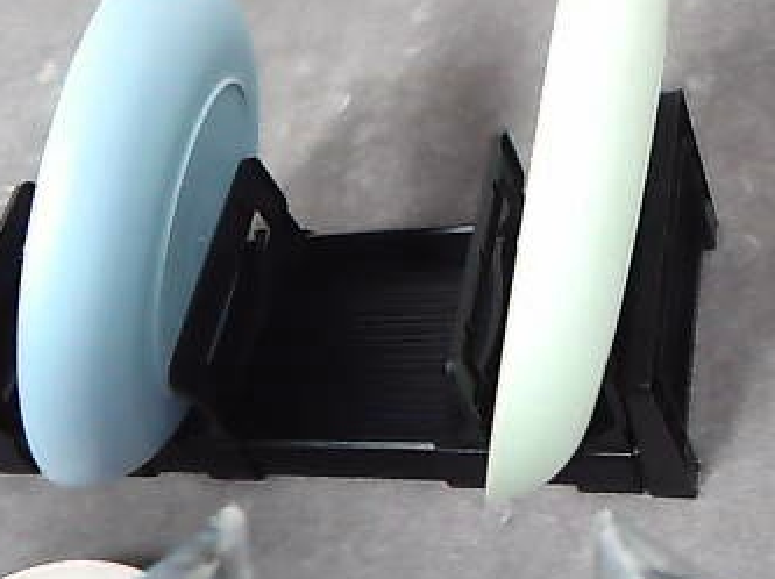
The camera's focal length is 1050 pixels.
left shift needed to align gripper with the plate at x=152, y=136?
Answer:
Yes
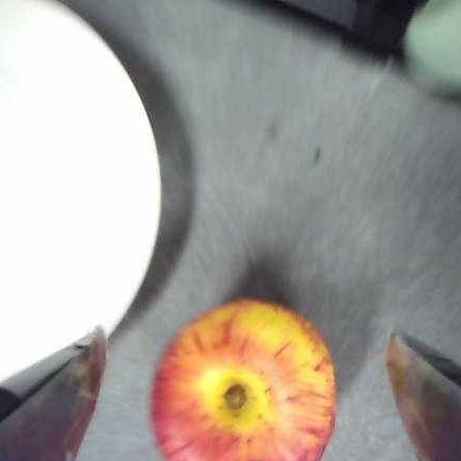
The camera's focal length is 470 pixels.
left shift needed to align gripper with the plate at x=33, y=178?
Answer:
Yes
